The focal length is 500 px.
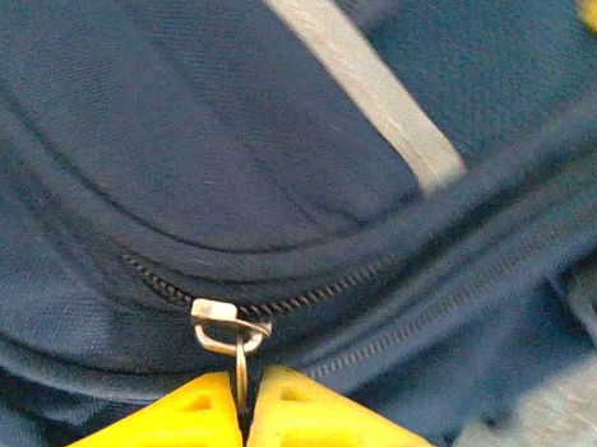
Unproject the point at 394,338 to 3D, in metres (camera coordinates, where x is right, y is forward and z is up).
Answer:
(0.020, 0.107, -0.024)

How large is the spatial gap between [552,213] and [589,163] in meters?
0.013

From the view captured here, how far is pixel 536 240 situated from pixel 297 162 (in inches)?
2.05

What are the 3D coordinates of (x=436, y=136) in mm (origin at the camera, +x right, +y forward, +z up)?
(27, 101, 17)

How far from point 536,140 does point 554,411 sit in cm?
14.6

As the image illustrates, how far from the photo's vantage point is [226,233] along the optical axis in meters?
0.094

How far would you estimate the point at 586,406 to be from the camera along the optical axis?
8.31 inches

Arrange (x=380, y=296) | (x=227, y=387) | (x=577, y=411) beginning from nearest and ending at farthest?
(x=227, y=387) < (x=380, y=296) < (x=577, y=411)

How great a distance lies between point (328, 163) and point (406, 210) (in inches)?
0.71

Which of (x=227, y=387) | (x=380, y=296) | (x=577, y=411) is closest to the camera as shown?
(x=227, y=387)

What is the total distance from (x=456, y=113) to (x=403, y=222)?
0.95 inches

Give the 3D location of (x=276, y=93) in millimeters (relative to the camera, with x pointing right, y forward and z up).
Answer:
(-4, 95, 25)

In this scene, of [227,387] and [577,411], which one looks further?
[577,411]

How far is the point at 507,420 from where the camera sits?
200mm

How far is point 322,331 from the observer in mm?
106

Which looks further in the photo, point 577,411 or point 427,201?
point 577,411

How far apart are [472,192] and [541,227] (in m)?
0.017

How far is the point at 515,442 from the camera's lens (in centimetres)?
20.0

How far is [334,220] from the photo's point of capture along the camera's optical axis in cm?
9.8

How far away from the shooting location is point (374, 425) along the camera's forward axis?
72mm

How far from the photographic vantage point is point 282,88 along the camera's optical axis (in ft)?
0.312

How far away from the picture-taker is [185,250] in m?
0.093
